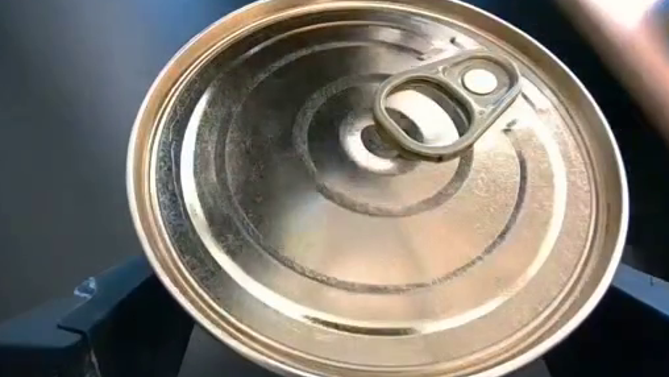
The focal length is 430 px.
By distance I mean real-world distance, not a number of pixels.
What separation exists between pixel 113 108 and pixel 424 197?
207 millimetres

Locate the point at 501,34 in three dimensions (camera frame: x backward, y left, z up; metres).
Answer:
(-0.099, -0.039, 0.036)

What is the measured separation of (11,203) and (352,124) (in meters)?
0.198

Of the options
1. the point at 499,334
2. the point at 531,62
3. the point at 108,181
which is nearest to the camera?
the point at 499,334

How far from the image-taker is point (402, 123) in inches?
3.41

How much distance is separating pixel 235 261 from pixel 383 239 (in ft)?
0.088

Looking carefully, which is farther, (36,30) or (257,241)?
(36,30)

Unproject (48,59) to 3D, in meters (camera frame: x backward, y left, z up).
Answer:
(-0.235, 0.163, 0.073)

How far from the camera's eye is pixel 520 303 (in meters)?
0.072

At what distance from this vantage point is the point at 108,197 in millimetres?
211

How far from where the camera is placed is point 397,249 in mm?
78

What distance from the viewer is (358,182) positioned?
8.3 centimetres

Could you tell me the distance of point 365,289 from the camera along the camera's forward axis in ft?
0.244

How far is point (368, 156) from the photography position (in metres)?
0.085

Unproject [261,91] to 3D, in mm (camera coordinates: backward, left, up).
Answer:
(-92, 16, 21)

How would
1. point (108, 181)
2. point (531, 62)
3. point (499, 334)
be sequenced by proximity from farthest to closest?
point (108, 181)
point (531, 62)
point (499, 334)

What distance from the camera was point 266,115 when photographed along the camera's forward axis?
90mm

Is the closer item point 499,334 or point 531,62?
point 499,334

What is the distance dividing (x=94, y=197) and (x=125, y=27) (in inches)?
4.31

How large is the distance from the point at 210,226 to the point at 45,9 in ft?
0.836

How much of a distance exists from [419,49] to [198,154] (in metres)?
0.055

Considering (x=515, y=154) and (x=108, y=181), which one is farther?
(x=108, y=181)

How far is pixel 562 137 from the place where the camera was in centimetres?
8.8
